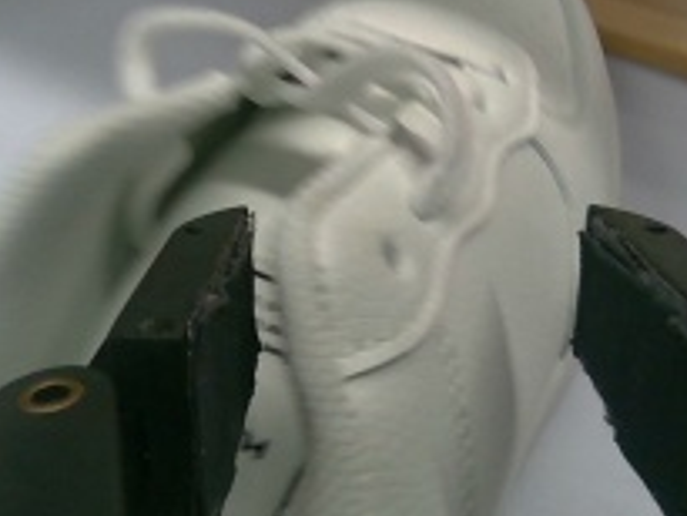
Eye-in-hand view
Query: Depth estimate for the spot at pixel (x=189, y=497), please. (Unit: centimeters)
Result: 7.4
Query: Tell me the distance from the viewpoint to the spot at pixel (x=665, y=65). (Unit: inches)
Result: 10.1
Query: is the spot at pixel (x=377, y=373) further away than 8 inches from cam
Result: no
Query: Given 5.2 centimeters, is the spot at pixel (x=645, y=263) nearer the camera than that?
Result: no
